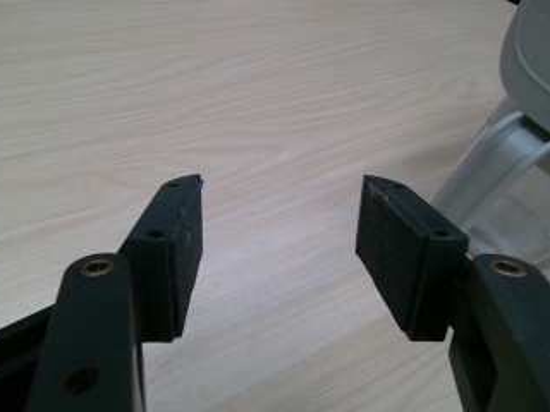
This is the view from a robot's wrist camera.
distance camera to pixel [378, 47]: 0.40m.
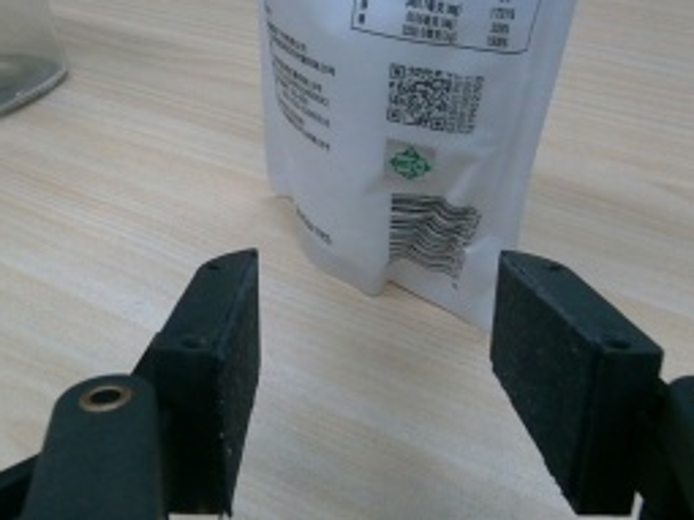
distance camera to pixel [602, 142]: 0.26m.
